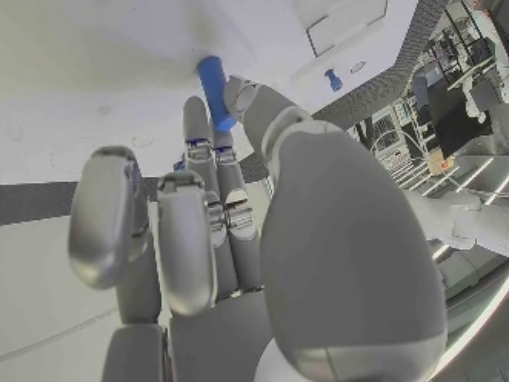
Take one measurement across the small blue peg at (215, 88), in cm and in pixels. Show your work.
True size ≈ 4.4 cm
Opposite edges: (206, 57), (227, 129)
Apparent size = √((227 − 206)² + (129 − 57)²) = 75 px
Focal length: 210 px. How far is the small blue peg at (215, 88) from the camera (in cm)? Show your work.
Distance = focal length × true size / apparent size = 210 × 4.4 / 75 = 12.3 cm
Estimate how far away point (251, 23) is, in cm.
12.8
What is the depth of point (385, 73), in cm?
34.1
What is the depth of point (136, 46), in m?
0.099
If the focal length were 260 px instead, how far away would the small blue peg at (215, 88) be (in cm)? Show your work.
Distance = focal length × true size / apparent size = 260 × 4.4 / 75 = 15.3 cm
